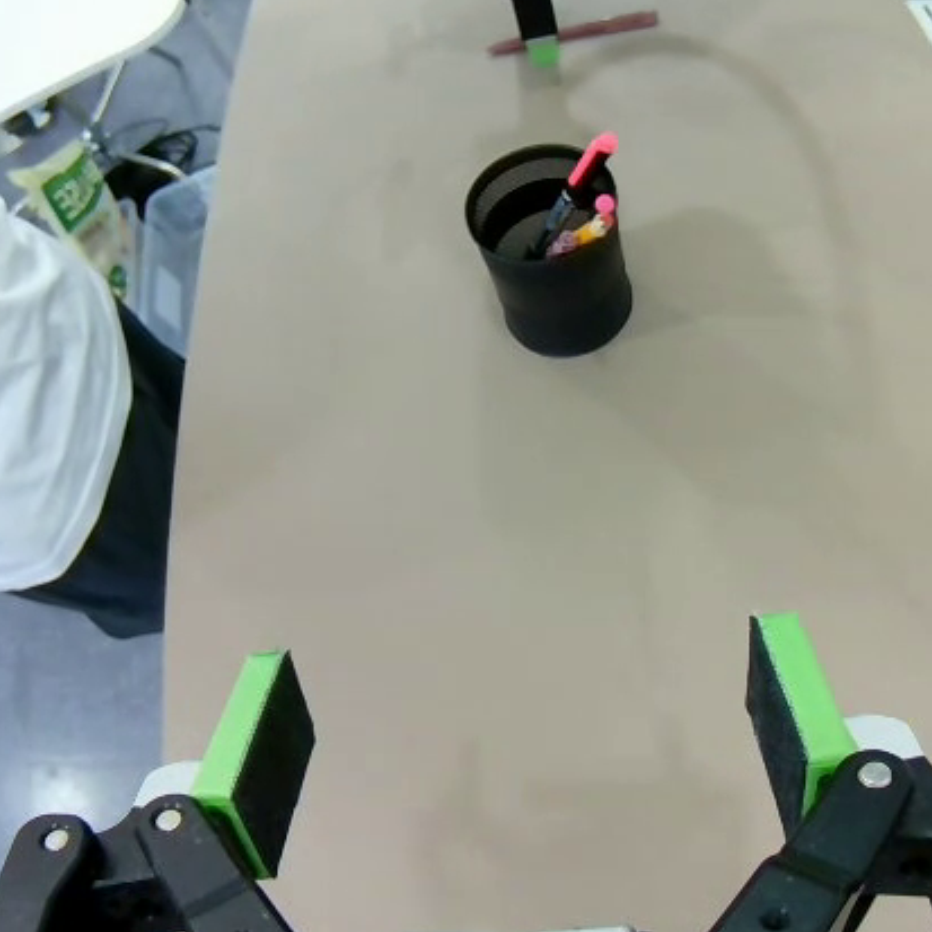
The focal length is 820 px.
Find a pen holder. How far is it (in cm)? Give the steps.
Position in the image: (567, 303)
Edges: (513, 152), (592, 351)
Size in pixels = sqrt((592 - 513)^2 + (351 - 152)^2) = 214 px
True size ≈ 12.7 cm
Depth = focal length * true size / size in pixels = 820 * 12.7 / 214 = 48.7 cm
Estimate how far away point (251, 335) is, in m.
0.559
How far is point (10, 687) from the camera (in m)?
1.563
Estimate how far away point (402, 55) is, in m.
0.651
